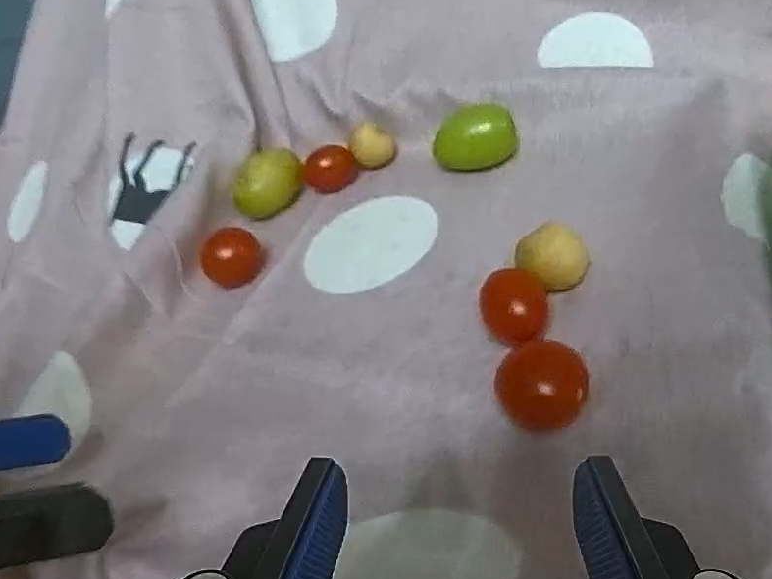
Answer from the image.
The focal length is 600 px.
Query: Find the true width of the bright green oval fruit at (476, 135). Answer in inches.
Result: 1.8 inches
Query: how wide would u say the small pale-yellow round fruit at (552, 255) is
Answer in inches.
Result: 1.0 inches
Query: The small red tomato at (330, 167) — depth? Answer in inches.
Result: 12.7 inches
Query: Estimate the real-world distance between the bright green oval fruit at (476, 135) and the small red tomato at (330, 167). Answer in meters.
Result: 0.085 meters
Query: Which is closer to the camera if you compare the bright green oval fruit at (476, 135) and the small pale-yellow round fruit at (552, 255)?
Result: the small pale-yellow round fruit
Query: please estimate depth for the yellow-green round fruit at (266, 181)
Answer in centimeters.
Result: 31.5 centimeters
